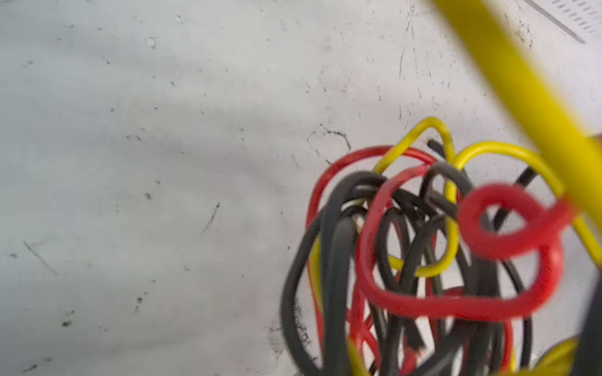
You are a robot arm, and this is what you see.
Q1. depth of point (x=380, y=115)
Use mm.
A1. 250

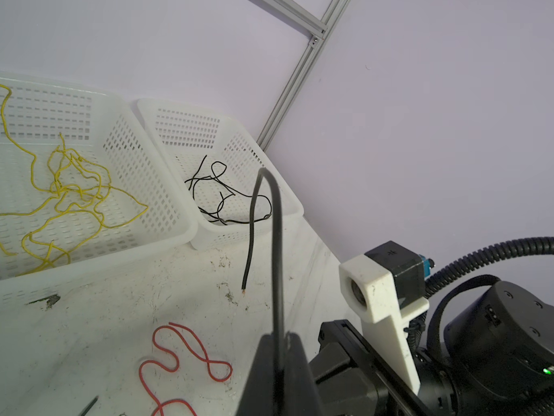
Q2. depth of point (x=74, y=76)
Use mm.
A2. 467

